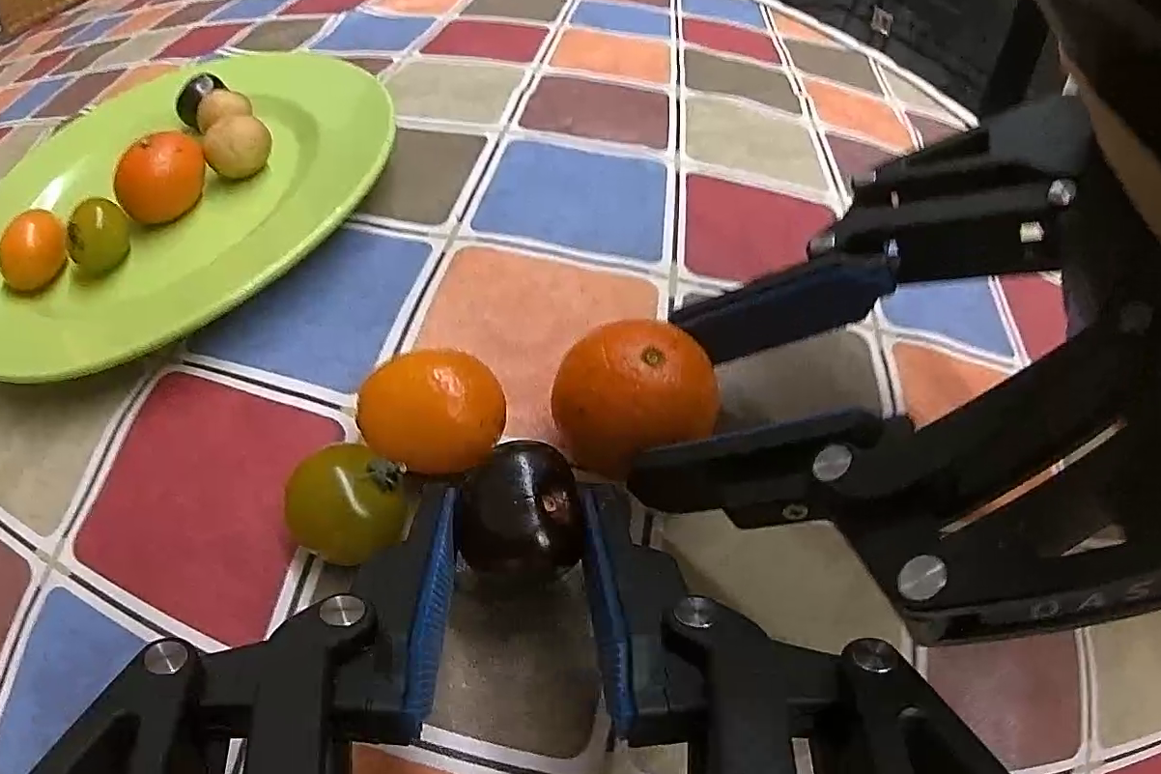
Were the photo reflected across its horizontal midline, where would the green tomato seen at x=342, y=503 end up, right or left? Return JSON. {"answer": "left"}
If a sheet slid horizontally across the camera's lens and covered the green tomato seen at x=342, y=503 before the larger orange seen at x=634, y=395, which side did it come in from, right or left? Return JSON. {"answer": "left"}
